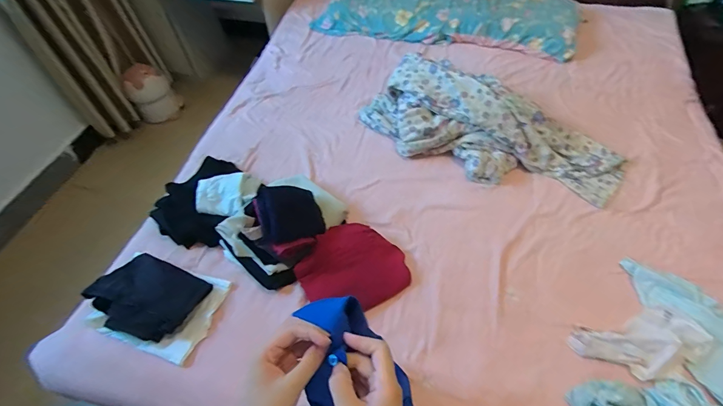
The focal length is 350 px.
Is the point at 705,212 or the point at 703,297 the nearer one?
the point at 703,297

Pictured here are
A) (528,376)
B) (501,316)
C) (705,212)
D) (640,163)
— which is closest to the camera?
(528,376)

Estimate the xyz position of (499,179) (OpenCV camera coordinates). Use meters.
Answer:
(0.437, -0.074, 1.124)

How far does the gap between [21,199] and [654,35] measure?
9.147 feet

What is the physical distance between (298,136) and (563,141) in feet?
2.935

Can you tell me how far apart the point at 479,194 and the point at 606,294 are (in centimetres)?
42.1

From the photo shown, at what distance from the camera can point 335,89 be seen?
145.7cm

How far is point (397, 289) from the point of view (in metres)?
0.939

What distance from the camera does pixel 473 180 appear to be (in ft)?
3.734

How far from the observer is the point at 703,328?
81.2 cm

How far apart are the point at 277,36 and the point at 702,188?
5.585ft

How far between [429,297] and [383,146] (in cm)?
56.6

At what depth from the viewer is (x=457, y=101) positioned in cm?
113.4

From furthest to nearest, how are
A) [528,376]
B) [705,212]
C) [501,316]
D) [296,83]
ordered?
[296,83] → [705,212] → [501,316] → [528,376]

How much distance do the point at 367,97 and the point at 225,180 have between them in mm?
674

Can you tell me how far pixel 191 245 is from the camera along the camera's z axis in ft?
3.368

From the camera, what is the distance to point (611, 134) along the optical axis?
1.219 metres

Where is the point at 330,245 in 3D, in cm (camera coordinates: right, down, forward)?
(-8.5, 11.6, 96.0)

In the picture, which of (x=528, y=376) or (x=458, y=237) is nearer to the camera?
(x=528, y=376)

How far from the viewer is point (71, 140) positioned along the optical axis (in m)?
1.546

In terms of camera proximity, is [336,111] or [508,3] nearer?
[336,111]

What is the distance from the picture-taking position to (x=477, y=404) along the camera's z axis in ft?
2.570

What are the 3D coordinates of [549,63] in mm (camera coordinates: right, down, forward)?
(761, -567, 1436)
